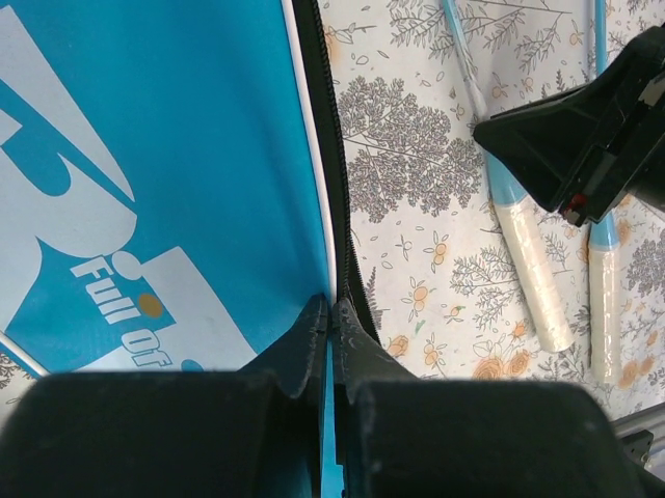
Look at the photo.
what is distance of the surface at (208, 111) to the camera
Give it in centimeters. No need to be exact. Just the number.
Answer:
13
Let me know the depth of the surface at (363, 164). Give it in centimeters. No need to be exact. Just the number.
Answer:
26
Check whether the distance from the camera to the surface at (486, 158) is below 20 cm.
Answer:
No.
